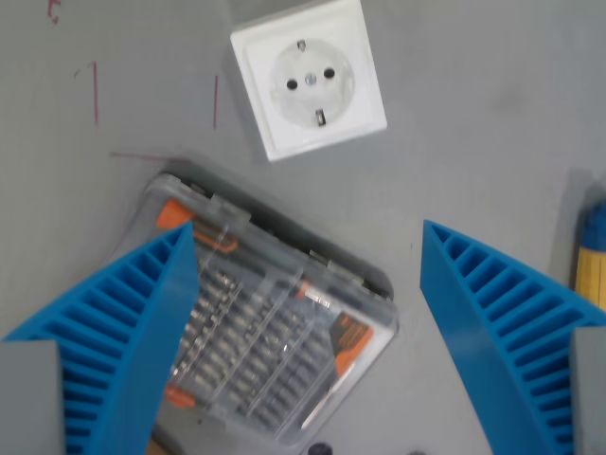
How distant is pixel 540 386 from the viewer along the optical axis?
9.6 centimetres

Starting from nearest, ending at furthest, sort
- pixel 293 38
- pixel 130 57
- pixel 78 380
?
pixel 78 380 → pixel 293 38 → pixel 130 57

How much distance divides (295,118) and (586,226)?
0.189 metres

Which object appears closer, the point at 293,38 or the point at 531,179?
the point at 293,38

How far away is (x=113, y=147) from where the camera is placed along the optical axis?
0.331 m

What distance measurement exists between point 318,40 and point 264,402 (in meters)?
0.230

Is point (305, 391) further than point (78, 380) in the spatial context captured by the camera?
Yes

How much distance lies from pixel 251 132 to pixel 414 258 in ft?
0.420

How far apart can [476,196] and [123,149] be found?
21.0 cm

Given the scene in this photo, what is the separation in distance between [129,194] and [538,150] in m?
0.241

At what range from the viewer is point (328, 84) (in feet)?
0.942

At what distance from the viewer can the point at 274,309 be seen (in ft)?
1.147

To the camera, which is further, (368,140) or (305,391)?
(305,391)

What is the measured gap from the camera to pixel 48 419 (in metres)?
0.083

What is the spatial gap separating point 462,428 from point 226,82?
288 mm

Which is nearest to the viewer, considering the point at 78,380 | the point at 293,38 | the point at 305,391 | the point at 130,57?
the point at 78,380

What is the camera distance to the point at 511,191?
13.54 inches

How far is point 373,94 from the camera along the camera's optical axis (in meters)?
0.273

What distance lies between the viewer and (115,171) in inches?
13.25

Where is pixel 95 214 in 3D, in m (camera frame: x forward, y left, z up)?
(0.347, 0.127, 0.011)

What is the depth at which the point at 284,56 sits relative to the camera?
269 millimetres

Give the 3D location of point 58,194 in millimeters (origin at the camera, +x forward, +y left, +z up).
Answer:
(342, 147, 23)

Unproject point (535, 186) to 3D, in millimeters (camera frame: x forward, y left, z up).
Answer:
(343, -137, 28)
